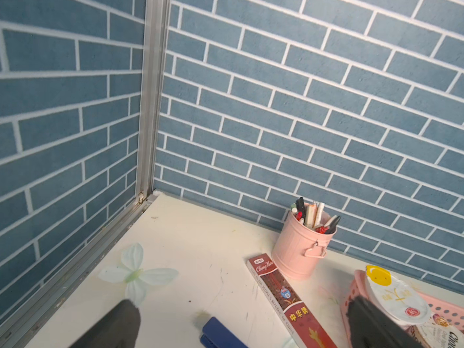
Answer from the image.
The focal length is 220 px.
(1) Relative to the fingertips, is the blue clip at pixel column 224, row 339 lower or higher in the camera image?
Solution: Lower.
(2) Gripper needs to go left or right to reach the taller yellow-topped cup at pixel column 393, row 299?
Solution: Right.
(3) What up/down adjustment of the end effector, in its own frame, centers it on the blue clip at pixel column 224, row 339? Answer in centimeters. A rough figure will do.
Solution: 22 centimeters down.
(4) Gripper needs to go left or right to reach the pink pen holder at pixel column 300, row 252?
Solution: Right.
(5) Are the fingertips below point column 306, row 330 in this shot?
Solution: No.
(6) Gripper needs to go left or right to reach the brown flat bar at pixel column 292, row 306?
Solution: Right.
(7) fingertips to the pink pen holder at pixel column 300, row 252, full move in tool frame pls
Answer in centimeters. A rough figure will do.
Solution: 11 centimeters right, 22 centimeters down and 25 centimeters forward.
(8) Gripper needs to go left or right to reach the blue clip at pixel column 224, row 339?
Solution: Left.
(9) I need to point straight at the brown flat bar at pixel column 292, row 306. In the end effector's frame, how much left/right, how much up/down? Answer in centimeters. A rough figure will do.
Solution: 9 centimeters right and 26 centimeters down.
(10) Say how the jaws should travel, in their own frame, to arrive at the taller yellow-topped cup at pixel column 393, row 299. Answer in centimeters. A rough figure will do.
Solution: 23 centimeters right, 21 centimeters down and 15 centimeters forward.
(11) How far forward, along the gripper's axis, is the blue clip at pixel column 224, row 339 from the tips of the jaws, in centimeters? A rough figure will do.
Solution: 10 centimeters.
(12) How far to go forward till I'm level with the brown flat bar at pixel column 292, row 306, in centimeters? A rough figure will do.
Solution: 18 centimeters.
